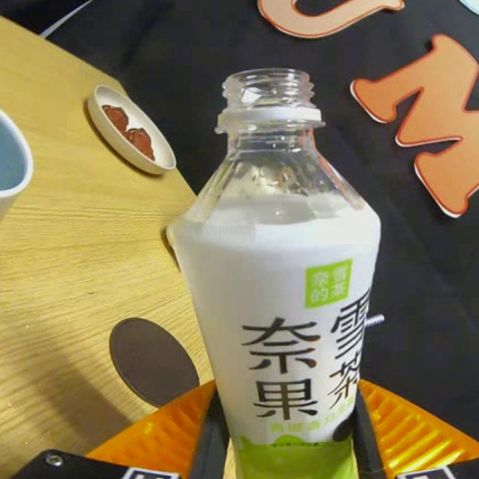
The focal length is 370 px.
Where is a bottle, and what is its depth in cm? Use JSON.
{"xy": [282, 284], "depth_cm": 8.2}
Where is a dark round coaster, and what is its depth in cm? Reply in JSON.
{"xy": [149, 359], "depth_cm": 27.6}
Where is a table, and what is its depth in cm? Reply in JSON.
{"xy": [13, 374], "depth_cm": 16.3}
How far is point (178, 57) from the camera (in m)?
0.67
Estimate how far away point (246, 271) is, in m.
0.08
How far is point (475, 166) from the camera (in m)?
0.59
